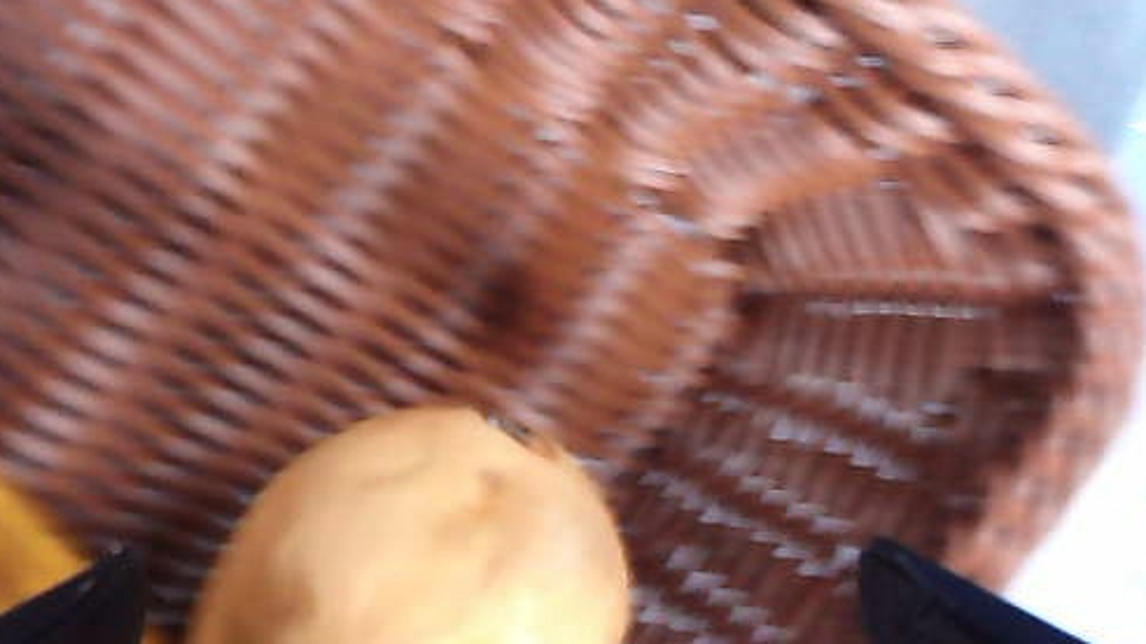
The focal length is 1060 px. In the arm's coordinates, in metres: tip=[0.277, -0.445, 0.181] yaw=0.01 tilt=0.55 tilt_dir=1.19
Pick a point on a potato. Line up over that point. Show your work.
Potato: pixel (411, 614)
Going straight down, the gripper lands at: (476, 572)
Error right in the picture ≈ -0.008 m
Error up in the picture ≈ -0.006 m
Picture right, in the arm's axes = (cos(yaw), sin(yaw)) = (cos(0.01), sin(0.01)) = (1.000, 0.010)
Picture up, in the arm's axes = (-sin(yaw), cos(yaw)) = (-0.010, 1.000)
Move = error right × picture right + error up × picture up = -0.008 × (1.000, 0.010) + (-0.006) × (-0.010, 1.000) = (-0.008, -0.006) m
Goal = tip + move = (0.277, -0.445) + (-0.008, -0.006) = (0.269, -0.451) m
Length of the move = √((-0.008)² + (-0.006)²) = 0.010 m
Lined up before the move (within 0.02 m)? 0.010 < 0.02, so yes
